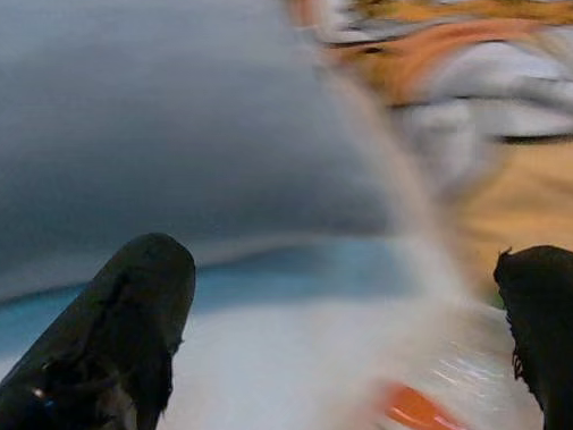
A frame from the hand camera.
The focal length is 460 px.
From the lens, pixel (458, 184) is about 28.8 centimeters away.
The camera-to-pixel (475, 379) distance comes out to 21.0 centimeters.
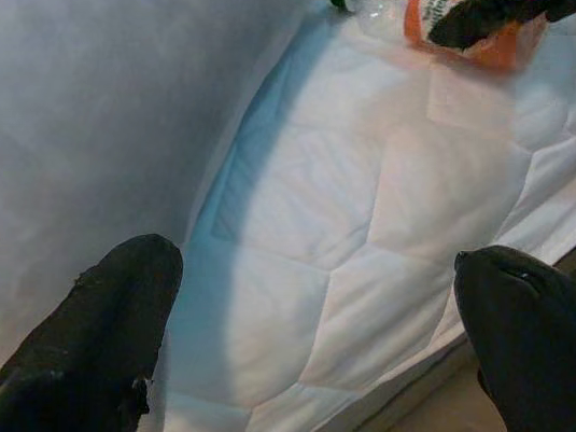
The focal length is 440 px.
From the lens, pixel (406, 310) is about 31.2 centimeters away.
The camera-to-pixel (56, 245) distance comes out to 16.7 centimeters.
